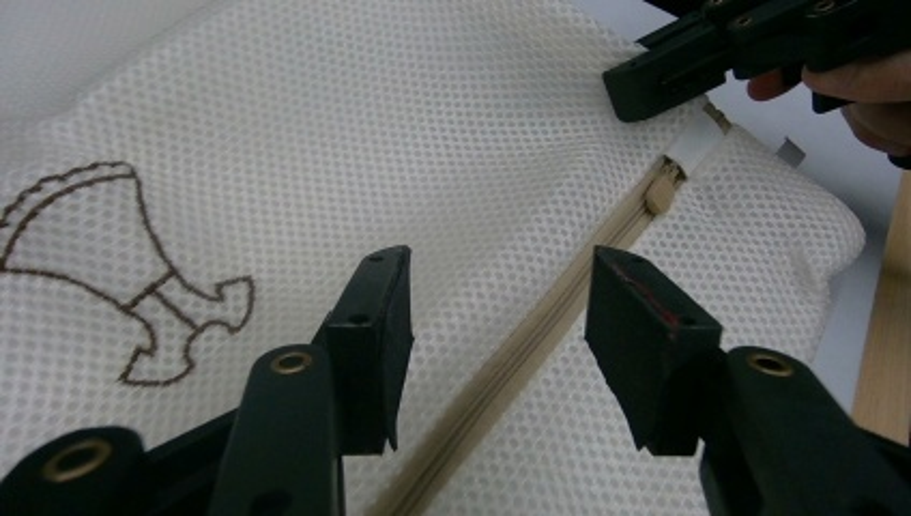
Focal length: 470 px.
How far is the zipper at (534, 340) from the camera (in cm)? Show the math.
True span ~ 1.3 cm
Edges: (518, 327), (548, 352)
Span in pixels = sqrt((548 - 518)**2 + (352 - 327)**2) = 39 px
Depth = focal length * true span / span in pixels = 470 * 1.3 / 39 = 15.7 cm
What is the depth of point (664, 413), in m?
0.075
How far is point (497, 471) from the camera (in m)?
0.139
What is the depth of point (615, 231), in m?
0.190
